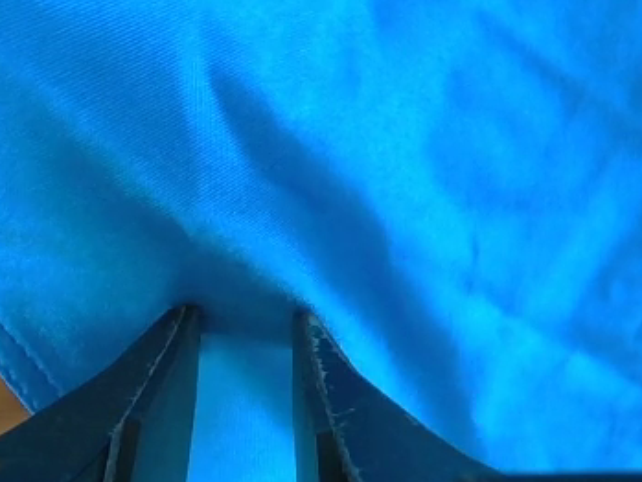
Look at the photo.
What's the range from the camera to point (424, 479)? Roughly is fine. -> 0.07 m or so.
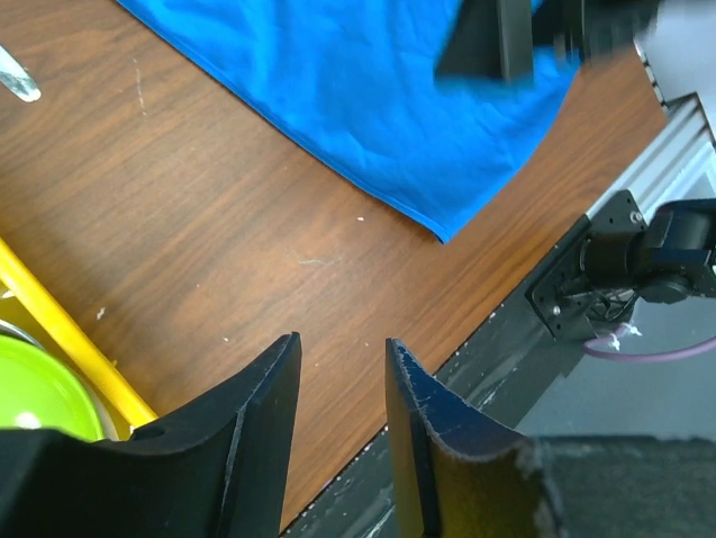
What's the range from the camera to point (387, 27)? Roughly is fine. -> 0.40 m or so.
